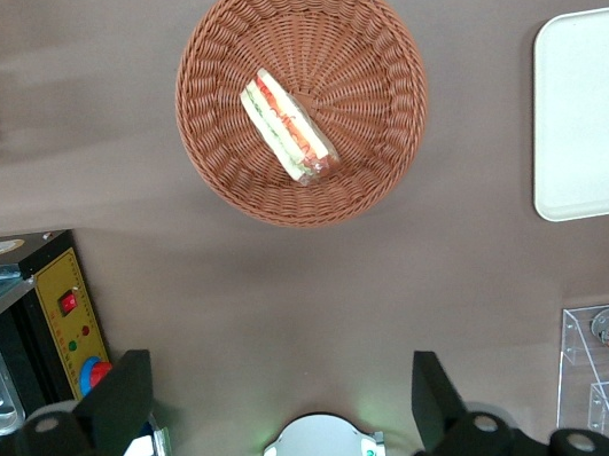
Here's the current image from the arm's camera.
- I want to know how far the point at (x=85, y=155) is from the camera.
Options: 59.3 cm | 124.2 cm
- 59.3 cm
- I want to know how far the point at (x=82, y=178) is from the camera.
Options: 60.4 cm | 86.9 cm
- 60.4 cm
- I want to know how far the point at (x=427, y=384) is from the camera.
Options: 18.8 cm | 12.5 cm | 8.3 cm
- 12.5 cm
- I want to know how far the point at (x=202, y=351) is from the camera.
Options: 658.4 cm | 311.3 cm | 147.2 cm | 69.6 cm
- 69.6 cm
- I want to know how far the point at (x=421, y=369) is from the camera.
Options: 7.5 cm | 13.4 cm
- 13.4 cm
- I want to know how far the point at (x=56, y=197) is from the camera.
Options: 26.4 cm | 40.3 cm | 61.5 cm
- 61.5 cm
